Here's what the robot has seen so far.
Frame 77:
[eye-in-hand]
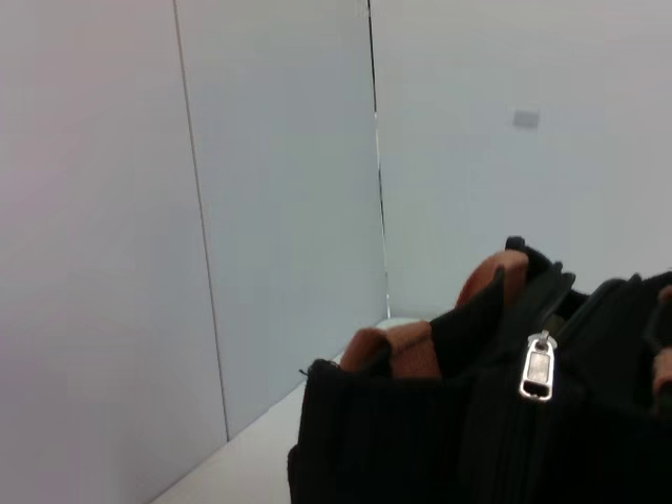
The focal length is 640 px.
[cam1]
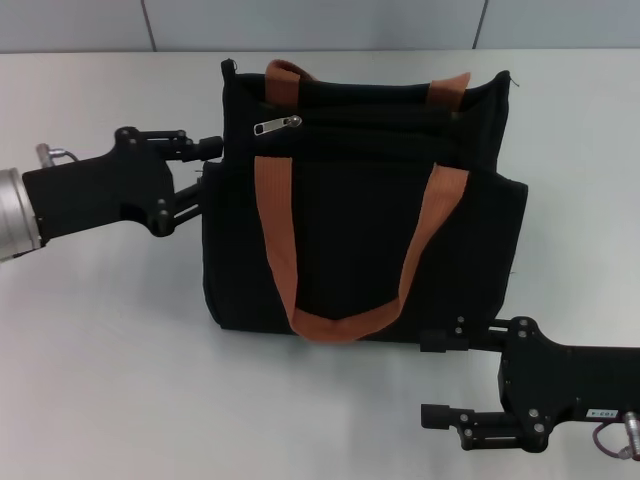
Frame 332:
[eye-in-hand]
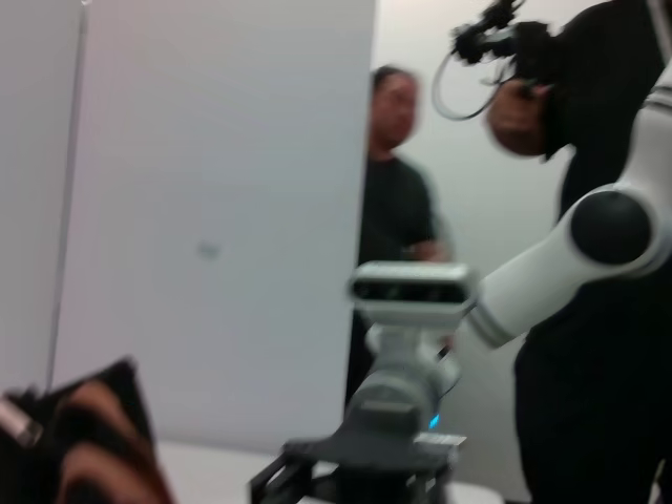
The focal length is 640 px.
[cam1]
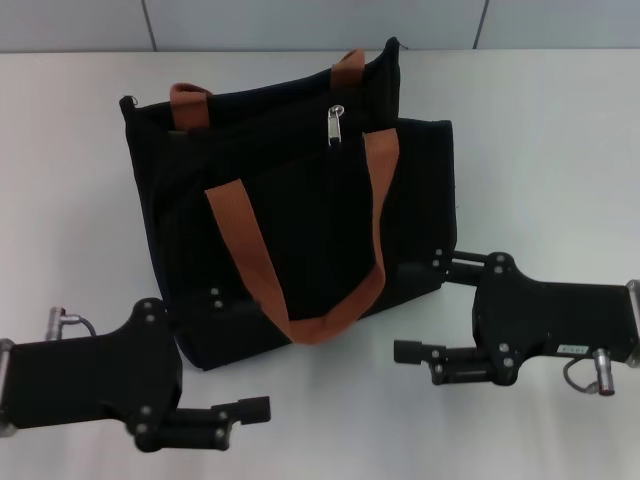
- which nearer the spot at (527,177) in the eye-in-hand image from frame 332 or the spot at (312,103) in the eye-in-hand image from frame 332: spot at (312,103) in the eye-in-hand image from frame 332
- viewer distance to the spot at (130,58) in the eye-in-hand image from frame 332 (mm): 824
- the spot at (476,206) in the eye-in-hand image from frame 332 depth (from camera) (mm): 1945
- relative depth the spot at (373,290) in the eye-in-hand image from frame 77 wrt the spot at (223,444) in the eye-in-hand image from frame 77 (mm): 300
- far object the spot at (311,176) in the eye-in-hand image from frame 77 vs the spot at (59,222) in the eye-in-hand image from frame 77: spot at (311,176) in the eye-in-hand image from frame 77
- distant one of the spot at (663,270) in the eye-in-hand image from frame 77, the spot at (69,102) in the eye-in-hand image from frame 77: spot at (663,270) in the eye-in-hand image from frame 77
